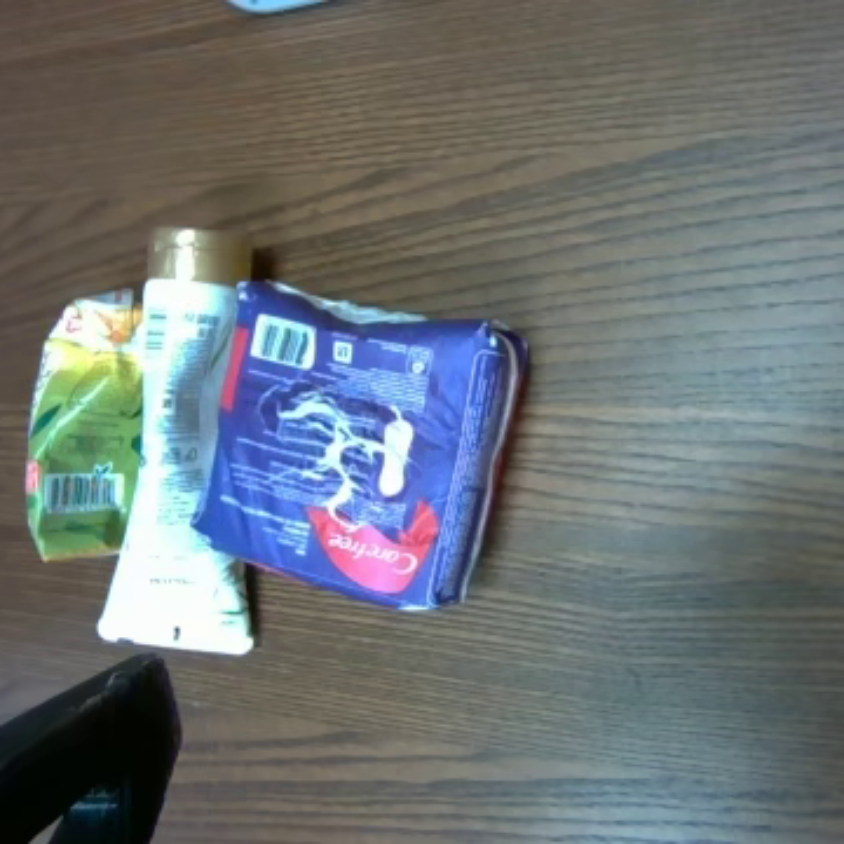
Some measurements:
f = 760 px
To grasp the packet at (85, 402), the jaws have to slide left.
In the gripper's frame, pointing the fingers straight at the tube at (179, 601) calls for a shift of 182 mm to the left and 170 mm down.
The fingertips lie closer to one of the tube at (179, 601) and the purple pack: the purple pack.
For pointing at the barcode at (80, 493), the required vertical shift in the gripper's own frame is down.
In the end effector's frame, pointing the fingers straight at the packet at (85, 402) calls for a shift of 224 mm to the left and 75 mm down.
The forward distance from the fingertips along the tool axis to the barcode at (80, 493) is 249 mm.
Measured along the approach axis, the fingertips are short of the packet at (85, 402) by 266 mm.
